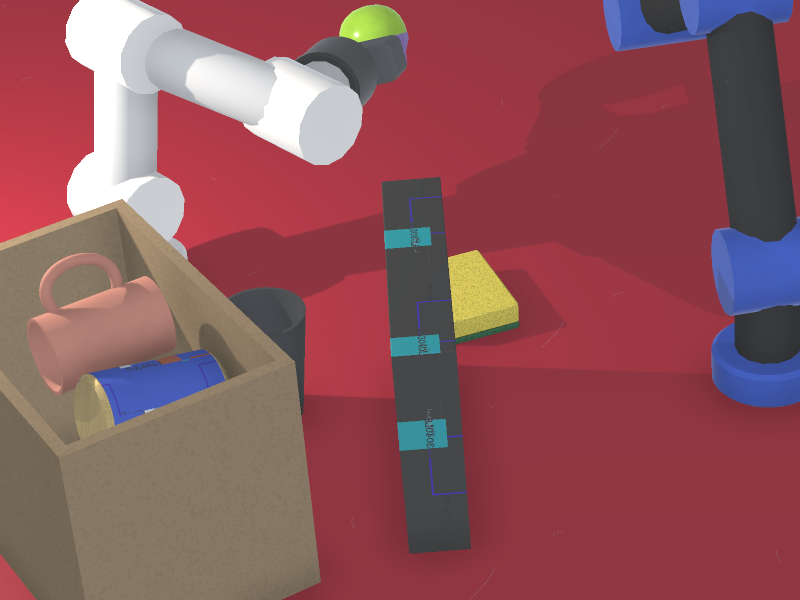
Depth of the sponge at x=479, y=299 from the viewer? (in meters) roughly 2.37 m
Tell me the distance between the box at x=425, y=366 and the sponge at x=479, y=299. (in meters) roughly 0.37 m
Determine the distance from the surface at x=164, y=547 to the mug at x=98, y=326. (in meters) roughly 0.19 m
